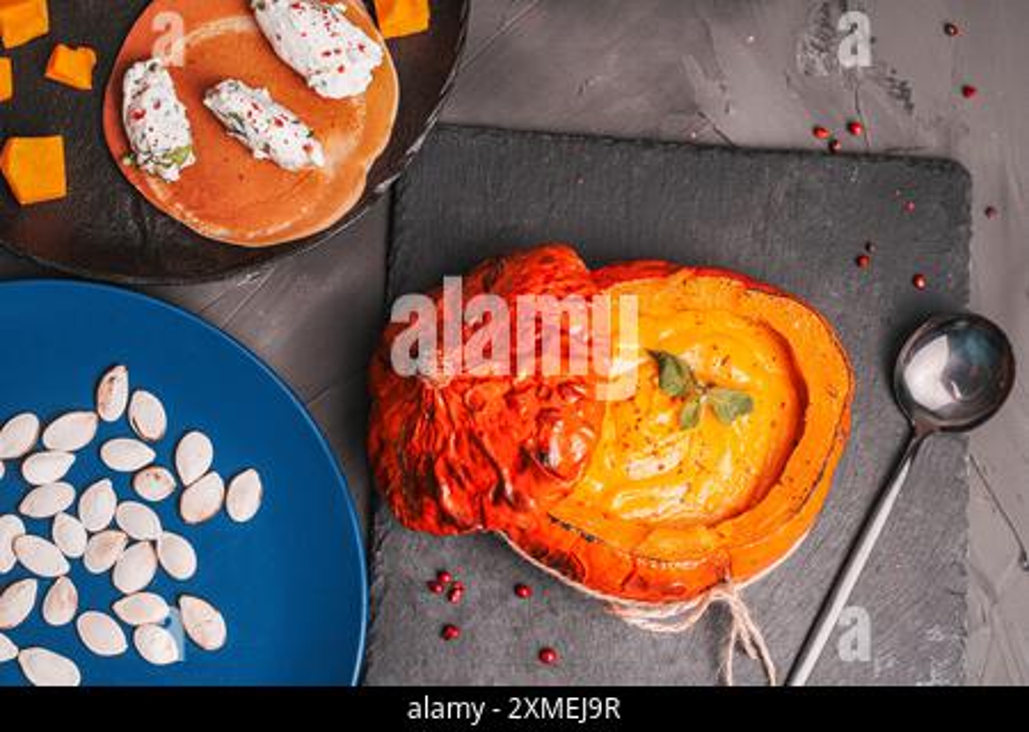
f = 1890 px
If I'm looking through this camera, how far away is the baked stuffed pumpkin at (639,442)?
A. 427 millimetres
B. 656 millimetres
B
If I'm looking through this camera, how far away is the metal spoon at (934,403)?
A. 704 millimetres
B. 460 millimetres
A
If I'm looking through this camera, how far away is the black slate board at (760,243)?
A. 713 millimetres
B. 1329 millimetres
A
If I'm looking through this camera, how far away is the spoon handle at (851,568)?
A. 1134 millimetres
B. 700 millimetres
B
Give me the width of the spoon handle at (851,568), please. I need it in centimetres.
0.7 centimetres
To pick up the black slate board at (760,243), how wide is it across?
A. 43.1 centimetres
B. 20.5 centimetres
B
